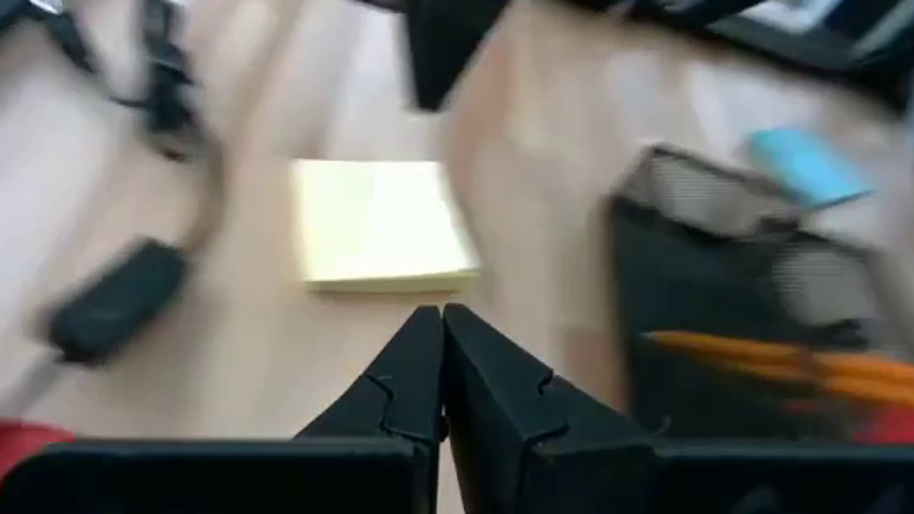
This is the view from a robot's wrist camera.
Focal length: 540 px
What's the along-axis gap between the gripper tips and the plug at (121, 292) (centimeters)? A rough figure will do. 8 cm
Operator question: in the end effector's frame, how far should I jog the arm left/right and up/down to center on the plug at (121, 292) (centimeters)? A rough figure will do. 11 cm left; 3 cm down
